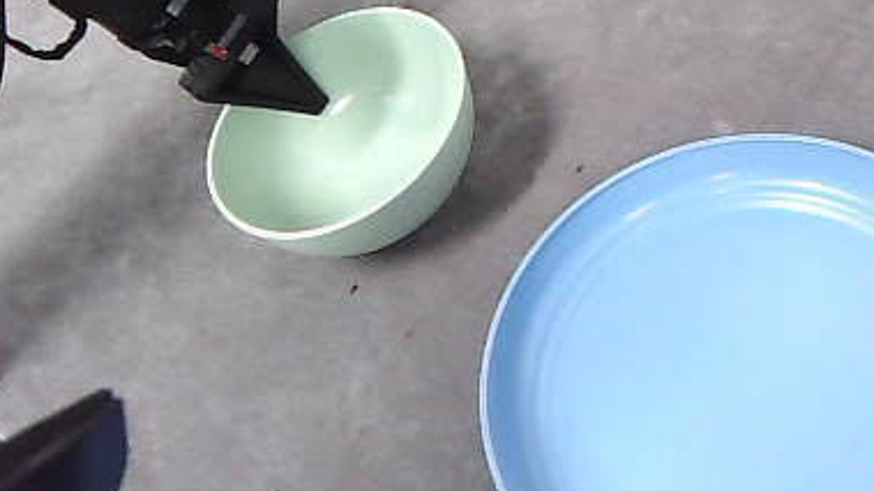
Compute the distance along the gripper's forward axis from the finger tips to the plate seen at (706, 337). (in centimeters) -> 25.2 centimeters along the approach axis.
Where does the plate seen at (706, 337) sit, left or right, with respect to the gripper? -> That's right.
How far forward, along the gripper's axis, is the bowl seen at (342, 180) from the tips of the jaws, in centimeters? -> 38.6 centimeters in the pointing direction.
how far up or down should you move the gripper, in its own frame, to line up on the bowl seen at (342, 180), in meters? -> It's 0.123 meters down.
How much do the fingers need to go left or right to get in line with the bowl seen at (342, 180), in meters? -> That's 0.084 meters left.
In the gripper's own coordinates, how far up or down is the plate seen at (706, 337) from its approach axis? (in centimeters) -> Shift 13.6 centimeters down.
